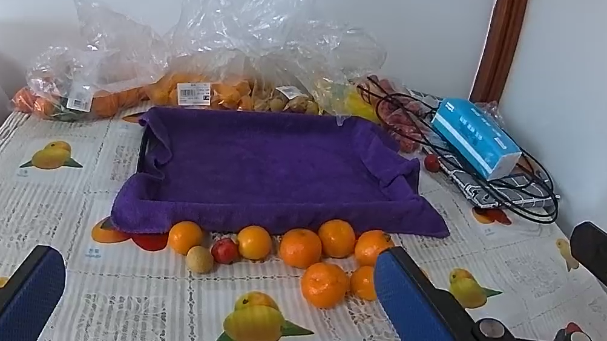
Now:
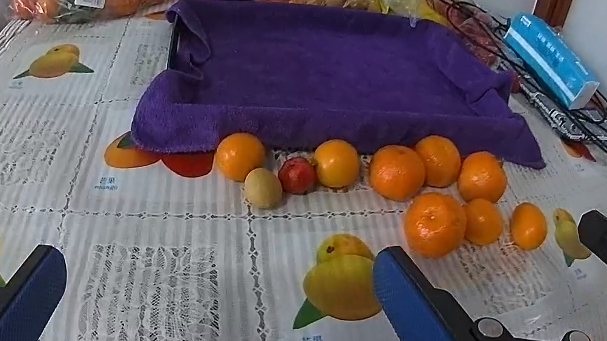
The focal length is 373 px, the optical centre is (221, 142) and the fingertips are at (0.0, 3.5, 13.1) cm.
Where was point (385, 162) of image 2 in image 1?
[290, 241]
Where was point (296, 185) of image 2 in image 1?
[223, 258]
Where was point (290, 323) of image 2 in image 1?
out of view
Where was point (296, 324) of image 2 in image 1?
out of view
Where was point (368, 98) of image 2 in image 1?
[295, 190]
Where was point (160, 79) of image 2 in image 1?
[131, 180]
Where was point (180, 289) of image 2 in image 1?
[141, 322]
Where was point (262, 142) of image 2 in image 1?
[202, 228]
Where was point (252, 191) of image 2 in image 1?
[191, 261]
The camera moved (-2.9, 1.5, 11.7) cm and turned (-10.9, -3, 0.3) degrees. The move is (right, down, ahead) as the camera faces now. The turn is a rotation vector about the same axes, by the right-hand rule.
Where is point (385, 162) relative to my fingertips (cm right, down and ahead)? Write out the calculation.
In image 1: (290, 241)
Lens distortion: too large to triangulate
Depth ~ 24.2 cm
Right of the camera ~ 11.4 cm
Down from the camera ~ 1.4 cm
Offset = (right, down, depth) - fingertips = (11.4, 1.4, 24.2) - (0.0, 3.5, 13.1) = (11.4, -2.1, 11.1) cm
Would closing now pinch that exact spot? no
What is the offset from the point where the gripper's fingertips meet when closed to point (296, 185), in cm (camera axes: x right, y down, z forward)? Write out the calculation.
In image 1: (223, 258)
Lens distortion: small
Corrected for the turn = (223, 258) rotated by (10.9, 3, -0.3) degrees = (243, 184)
Shift in x = 243 - 296 = -53 px
Pixels from centre = 243 - 221 = 22 px
Depth = (focal length * move right - pixels from centre * move ahead) / shift = (373 * (-2.9) - 22 * 11.7) / (-53) = (-1081.7 - 257.4) / (-53) = -1339.1 / (-53) = 25.3 cm
Right of the camera = (x - centre x) * depth / focal length = (296 - 221) * 25.3 / 373 = 5.1 cm
Down from the camera = (y - centre y) * depth / focal length = (185 - 142) * 25.3 / 373 = 2.9 cm
Offset = (right, down, depth) - fingertips = (5.1, 2.9, 25.3) - (0.0, 3.5, 13.1) = (5.1, -0.6, 12.2) cm
Would closing now pinch that exact spot? no
